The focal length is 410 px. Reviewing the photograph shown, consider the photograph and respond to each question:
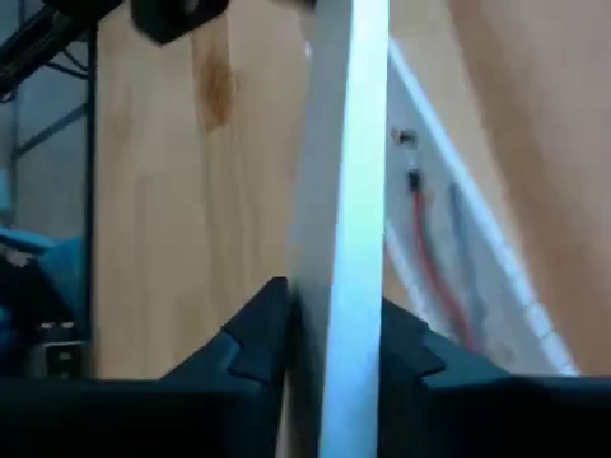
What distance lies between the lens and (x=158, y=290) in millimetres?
376

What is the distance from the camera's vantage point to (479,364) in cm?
6.3

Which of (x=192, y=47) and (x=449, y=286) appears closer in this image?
(x=449, y=286)

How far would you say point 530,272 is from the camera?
0.231 metres

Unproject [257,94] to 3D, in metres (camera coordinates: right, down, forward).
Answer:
(-0.043, -0.118, 0.358)

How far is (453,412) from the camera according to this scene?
0.051 meters

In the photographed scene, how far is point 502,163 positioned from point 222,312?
231 millimetres

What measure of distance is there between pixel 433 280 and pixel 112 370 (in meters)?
0.315

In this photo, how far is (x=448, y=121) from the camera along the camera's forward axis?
0.887 feet

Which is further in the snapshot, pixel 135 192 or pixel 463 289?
pixel 135 192

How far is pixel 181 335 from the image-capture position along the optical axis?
0.352 meters

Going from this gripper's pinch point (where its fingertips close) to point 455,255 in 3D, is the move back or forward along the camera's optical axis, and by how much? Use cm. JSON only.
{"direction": "forward", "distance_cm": 14.2}

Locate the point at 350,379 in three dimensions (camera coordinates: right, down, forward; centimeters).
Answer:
(0.7, 2.5, 6.8)

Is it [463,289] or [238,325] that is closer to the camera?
[238,325]

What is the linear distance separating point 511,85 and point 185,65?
30.8 centimetres

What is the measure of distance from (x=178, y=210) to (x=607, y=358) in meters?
0.331

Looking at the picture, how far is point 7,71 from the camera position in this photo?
59.4cm

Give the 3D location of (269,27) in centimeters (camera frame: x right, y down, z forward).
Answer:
(-3.3, -18.2, 36.5)

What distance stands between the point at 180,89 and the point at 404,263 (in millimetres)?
294

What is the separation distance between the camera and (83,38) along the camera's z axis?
0.528 metres

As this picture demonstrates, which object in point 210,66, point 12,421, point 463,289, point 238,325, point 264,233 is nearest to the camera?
point 12,421

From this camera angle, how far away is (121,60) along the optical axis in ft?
1.564

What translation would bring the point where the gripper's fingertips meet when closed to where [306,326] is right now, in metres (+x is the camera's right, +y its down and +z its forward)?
(-0.005, 0.002, -0.027)

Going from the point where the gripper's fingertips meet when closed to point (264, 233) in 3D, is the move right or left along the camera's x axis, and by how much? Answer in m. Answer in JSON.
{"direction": "left", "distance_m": 0.039}

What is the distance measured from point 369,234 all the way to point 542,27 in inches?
9.87

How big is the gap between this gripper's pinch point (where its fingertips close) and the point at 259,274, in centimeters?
21.9

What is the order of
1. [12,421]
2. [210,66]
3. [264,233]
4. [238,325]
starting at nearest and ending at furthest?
1. [12,421]
2. [238,325]
3. [264,233]
4. [210,66]
